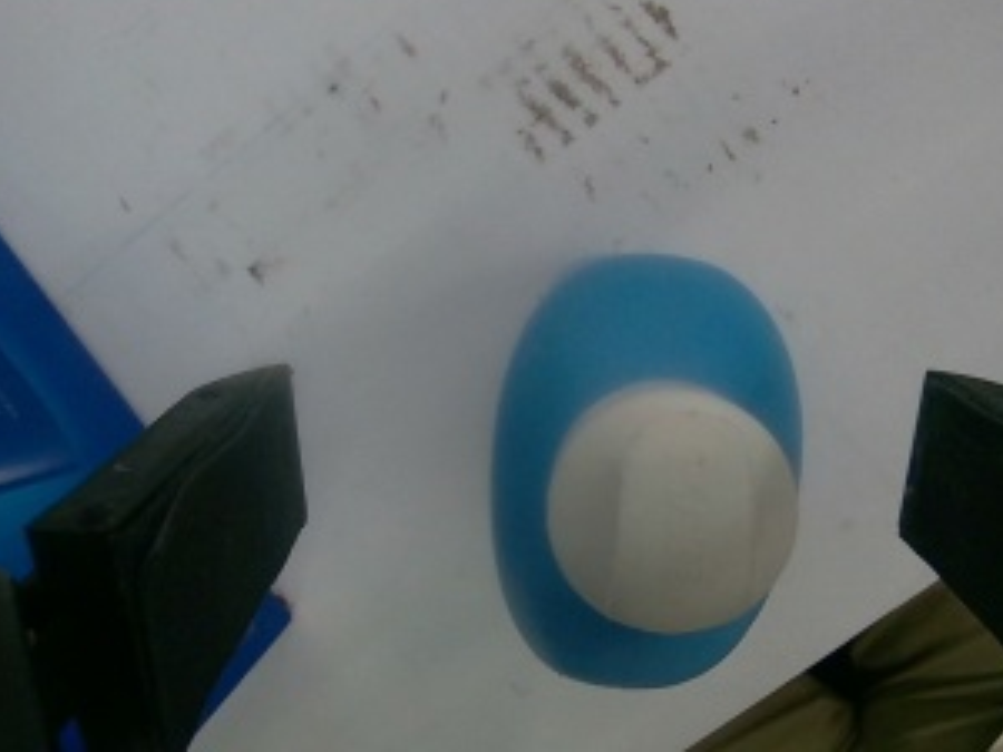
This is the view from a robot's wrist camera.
1. What's the z-distance of the white cap from the camera?
3.5 inches
2. Give your best guess for how wide the white cap is.
1.2 inches
